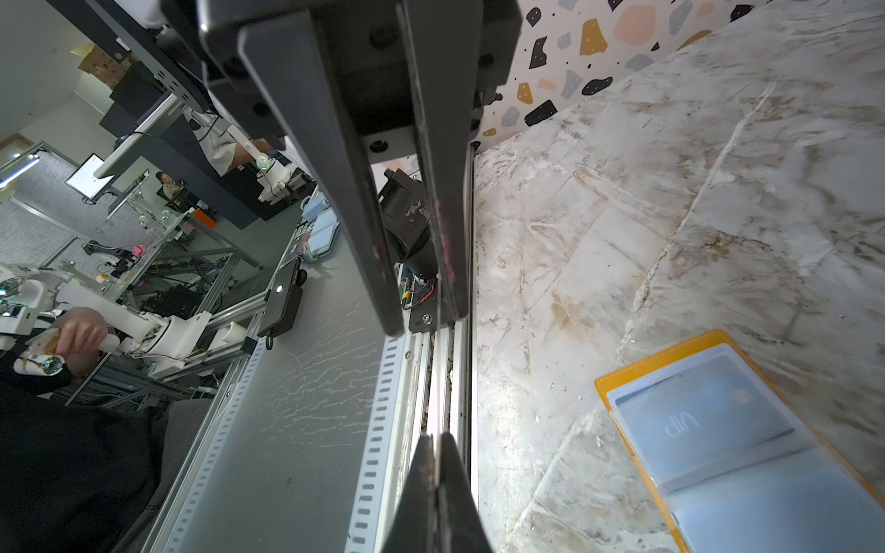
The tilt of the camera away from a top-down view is 49°.
